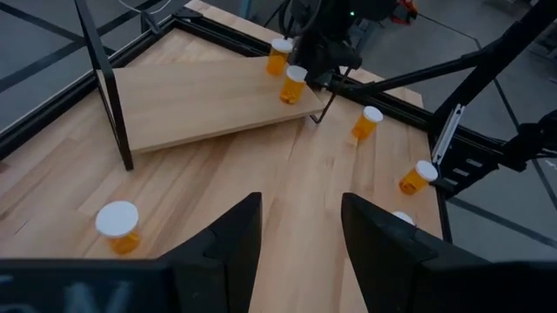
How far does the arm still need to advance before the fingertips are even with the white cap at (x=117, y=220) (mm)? The white cap at (x=117, y=220) is 186 mm ahead.
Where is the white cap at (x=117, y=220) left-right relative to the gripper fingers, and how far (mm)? About 202 mm to the left, I think.
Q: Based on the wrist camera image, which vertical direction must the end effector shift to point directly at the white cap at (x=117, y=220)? The gripper should go down.
